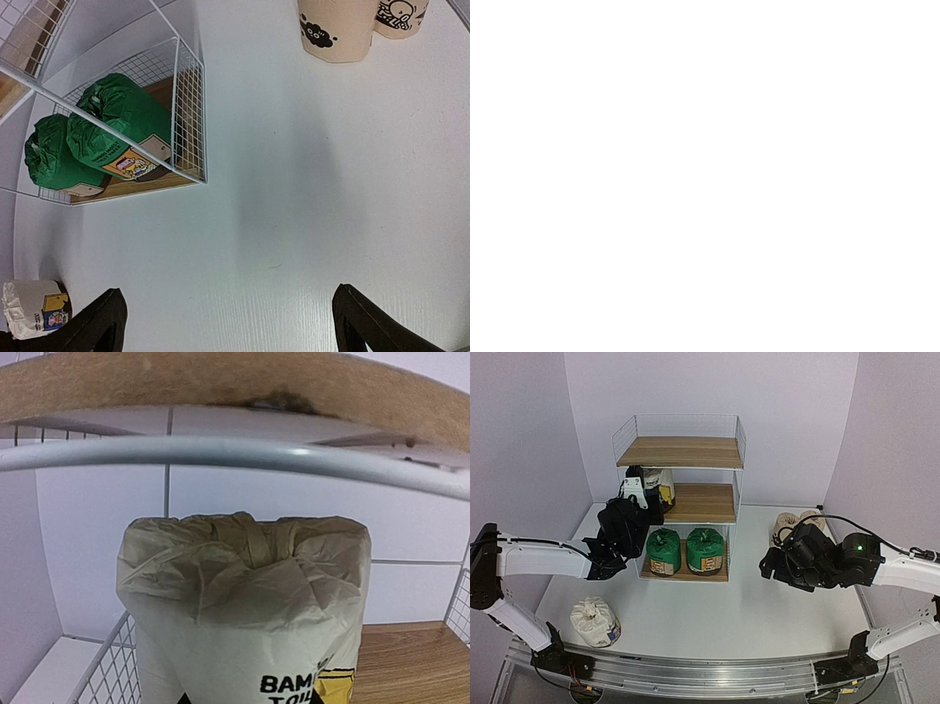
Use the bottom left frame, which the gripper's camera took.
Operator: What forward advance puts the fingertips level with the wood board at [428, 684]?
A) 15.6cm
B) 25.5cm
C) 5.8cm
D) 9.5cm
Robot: C) 5.8cm
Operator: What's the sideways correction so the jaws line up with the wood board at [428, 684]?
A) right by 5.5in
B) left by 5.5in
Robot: A) right by 5.5in
